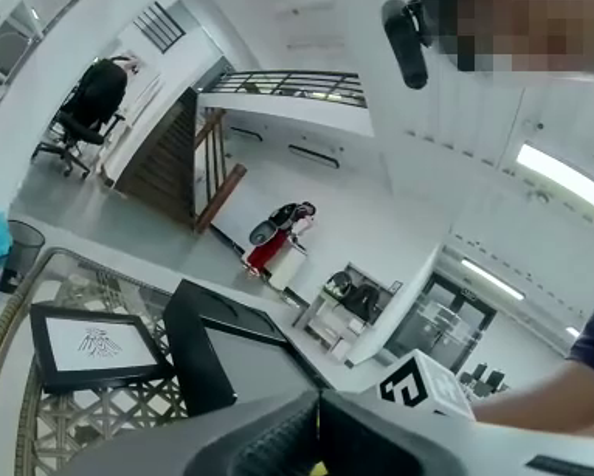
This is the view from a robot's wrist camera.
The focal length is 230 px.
What's the depth of the spot at pixel 506,205 in this frame (feet)? No need to be exact. Use a full sentence. The image puts the spot at pixel 506,205 at a depth of 7 feet.
Please tell me the depth of the spot at pixel 134,140 as seen from the camera. Use feet. No need to be exact. Use a full sentence. Seen from the camera, the spot at pixel 134,140 lies at a depth of 8 feet.
In the actual world, the spot at pixel 134,140 is how far from the spot at pixel 238,113 (feet)? No need to be exact. Use a full sentence. The spot at pixel 238,113 lies at a distance from the spot at pixel 134,140 of about 10 feet.
The spot at pixel 270,244 is how far from the camera (feet)? No need to be exact. Use a full sentence. From where the picture was taken, the spot at pixel 270,244 is about 12 feet away.
The spot at pixel 238,113 and the spot at pixel 466,109: which of them is farther from the lens? Use a full sentence. Between the spot at pixel 238,113 and the spot at pixel 466,109, the more distant from the lens is the spot at pixel 238,113.
Give the 3D distance separating the spot at pixel 158,180 and the spot at pixel 270,244. Use feet. No need to be exact. Use a full sentence. The straight-line distance between the spot at pixel 158,180 and the spot at pixel 270,244 is 6 feet.
Tell me how far into the scene the spot at pixel 400,295 sits, measured from the camera. Use feet. No need to be exact. Use a full sentence. From where the picture was taken, the spot at pixel 400,295 is about 10 feet away.
